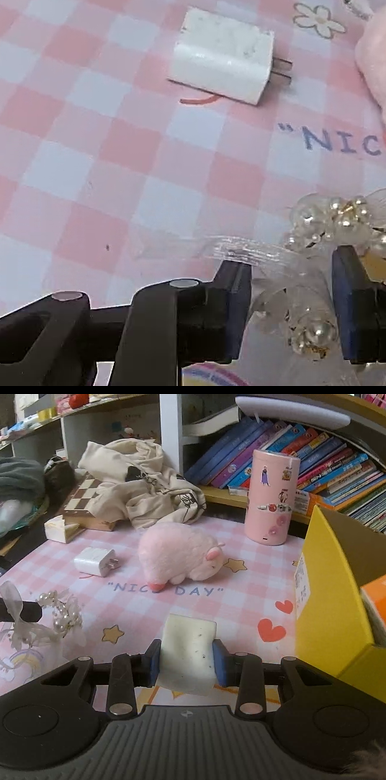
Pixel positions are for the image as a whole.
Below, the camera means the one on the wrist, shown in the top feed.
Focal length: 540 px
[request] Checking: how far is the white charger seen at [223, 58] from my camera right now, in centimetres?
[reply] It's about 26.8 centimetres away.
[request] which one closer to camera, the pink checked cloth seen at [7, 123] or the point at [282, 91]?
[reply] The pink checked cloth seen at [7, 123] is closest.
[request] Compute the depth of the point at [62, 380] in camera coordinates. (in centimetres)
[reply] 8.0 centimetres.
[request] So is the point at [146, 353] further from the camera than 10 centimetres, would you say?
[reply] no
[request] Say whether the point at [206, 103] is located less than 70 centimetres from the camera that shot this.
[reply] yes
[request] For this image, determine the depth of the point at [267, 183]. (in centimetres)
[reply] 26.1 centimetres, roughly.
